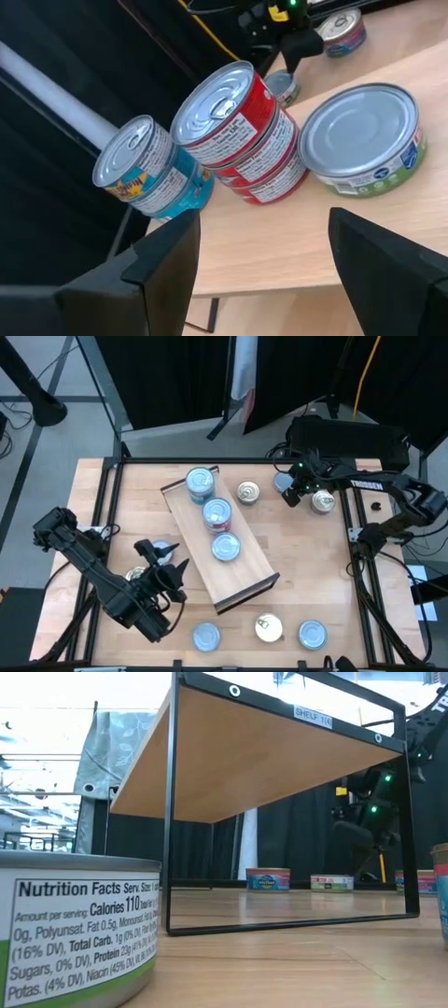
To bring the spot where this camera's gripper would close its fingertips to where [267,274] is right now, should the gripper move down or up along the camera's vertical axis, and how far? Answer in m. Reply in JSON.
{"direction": "down", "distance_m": 0.064}

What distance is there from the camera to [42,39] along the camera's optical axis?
3.885ft

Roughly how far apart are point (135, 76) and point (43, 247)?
877 millimetres

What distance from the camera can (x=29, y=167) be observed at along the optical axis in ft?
3.89

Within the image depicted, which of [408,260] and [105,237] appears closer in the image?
[408,260]

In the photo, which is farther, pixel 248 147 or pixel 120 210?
pixel 120 210

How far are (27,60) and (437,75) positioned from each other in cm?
128.0

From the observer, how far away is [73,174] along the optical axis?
1293 millimetres

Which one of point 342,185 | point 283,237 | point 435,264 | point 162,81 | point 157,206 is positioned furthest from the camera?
point 162,81

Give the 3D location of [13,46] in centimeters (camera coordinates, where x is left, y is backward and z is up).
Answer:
(74.9, -108.9, 43.4)

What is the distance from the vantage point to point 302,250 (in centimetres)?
22.7

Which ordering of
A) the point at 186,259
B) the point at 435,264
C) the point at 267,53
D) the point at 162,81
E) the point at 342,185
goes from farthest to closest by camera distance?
the point at 162,81 → the point at 267,53 → the point at 342,185 → the point at 186,259 → the point at 435,264

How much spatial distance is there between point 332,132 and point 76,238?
1339mm

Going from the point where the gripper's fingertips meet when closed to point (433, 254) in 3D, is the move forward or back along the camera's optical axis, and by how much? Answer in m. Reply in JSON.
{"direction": "back", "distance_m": 0.042}

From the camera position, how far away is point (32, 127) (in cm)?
118.7

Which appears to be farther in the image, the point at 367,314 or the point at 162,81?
the point at 162,81

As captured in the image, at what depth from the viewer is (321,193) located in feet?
0.81

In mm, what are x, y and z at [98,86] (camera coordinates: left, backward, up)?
(538, -1308, 350)

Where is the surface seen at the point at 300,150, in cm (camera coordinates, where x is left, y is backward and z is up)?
(-6.0, -23.8, 1.4)

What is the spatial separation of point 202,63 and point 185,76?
0.19m

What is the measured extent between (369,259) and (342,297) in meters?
0.30

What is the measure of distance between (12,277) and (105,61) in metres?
0.98

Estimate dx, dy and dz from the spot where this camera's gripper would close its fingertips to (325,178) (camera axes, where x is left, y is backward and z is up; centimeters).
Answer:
(-6.0, -10.8, 1.2)

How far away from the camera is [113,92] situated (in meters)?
1.36

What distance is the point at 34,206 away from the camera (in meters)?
1.20

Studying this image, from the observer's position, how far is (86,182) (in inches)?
52.47

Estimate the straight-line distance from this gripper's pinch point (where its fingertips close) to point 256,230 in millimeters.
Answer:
162
